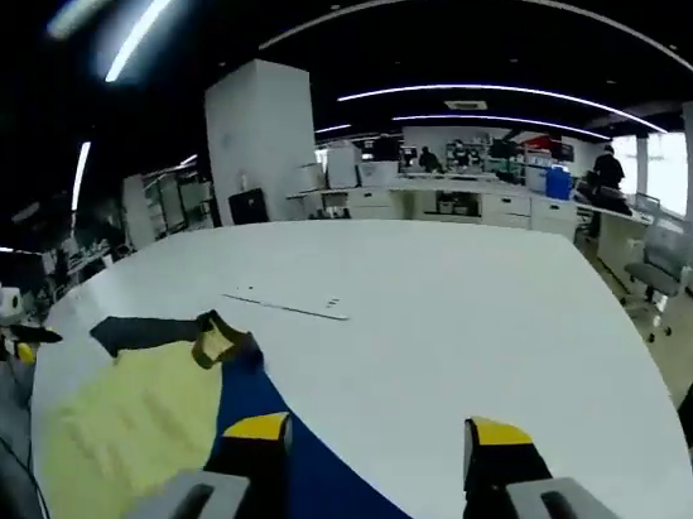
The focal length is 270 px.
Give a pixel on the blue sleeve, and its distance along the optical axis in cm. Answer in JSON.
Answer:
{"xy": [333, 501], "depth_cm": 12.6}

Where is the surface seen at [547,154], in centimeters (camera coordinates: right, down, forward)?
(431.0, -254.5, 436.2)

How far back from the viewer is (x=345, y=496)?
12.9cm

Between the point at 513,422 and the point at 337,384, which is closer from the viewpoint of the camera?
the point at 513,422

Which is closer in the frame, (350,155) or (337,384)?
(337,384)

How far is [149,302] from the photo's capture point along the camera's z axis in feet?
1.713

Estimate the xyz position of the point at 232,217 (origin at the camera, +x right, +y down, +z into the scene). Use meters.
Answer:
(-1.261, -0.488, 2.752)

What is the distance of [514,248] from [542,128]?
649.0cm

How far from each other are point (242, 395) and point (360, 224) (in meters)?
0.756

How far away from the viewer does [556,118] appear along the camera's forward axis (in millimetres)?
4058

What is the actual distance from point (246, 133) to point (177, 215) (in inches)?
157.51

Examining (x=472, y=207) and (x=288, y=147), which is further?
(x=472, y=207)

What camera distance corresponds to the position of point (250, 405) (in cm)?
22.0

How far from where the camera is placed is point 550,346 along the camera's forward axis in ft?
0.762

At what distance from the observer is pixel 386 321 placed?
13.35 inches

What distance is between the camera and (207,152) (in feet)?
10.008

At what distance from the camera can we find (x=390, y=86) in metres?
4.048

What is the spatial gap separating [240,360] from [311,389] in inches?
4.09
